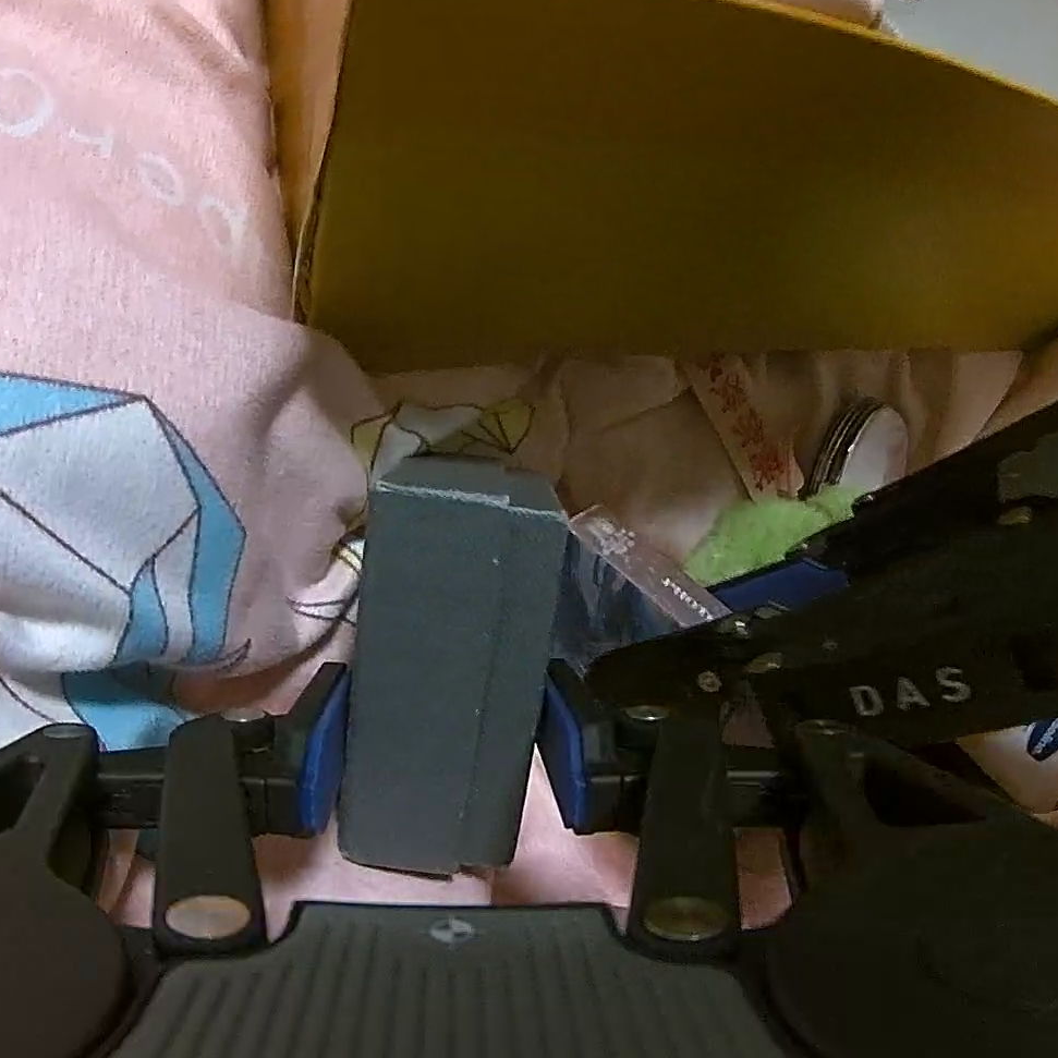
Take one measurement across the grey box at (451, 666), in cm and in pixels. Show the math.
Physical span ≈ 3.1 cm
Endpoints: (356, 655), (544, 677)
Apparent span = sqrt((544 - 356)^2 + (677 - 655)^2) = 189 px
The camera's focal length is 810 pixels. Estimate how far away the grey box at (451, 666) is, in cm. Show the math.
Distance from the camera = focal length * physical span / apparent span = 810 * 3.1 / 189 = 13.3 cm
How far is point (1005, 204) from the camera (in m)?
0.161
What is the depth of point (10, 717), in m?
0.102
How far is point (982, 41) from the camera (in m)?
0.262
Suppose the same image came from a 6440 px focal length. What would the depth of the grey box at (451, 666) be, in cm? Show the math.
Distance from the camera = focal length * physical span / apparent span = 6440 * 3.1 / 189 = 105.6 cm
